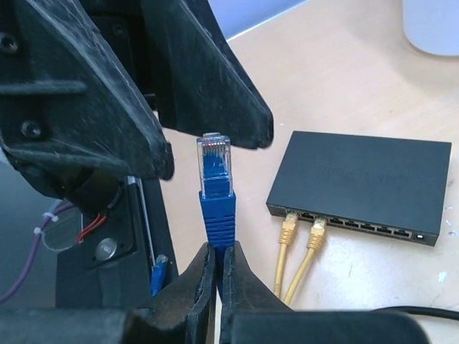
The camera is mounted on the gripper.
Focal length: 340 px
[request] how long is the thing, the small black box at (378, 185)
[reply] close to 154 millimeters
